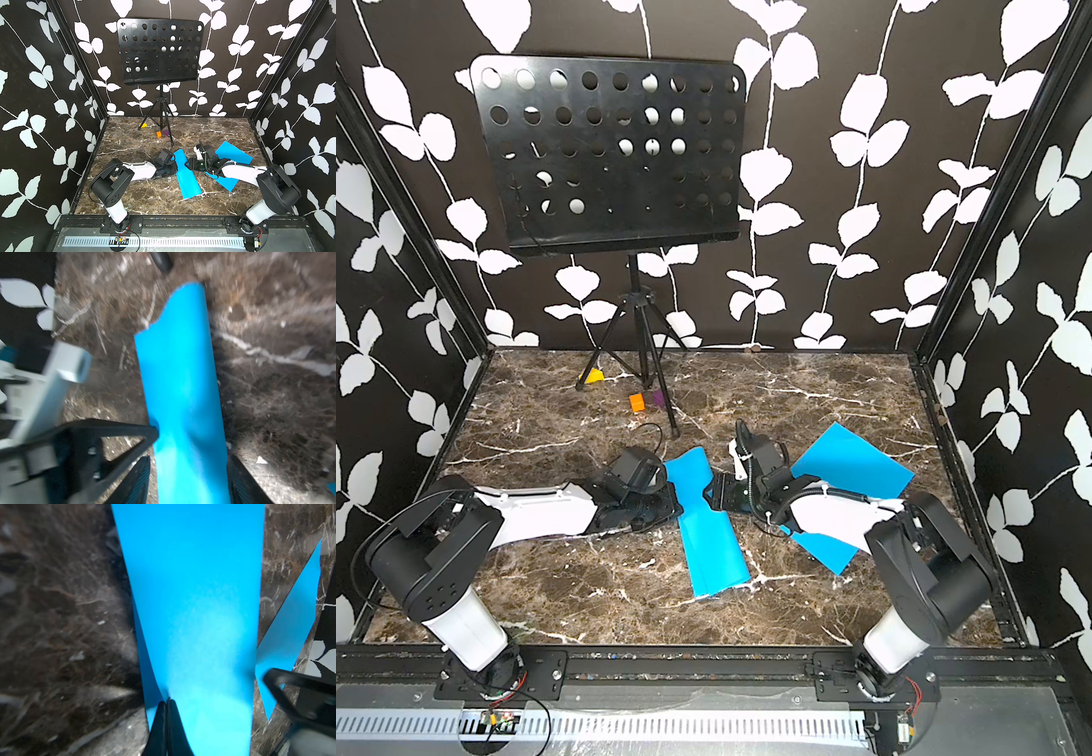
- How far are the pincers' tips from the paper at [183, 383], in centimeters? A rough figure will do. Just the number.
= 6
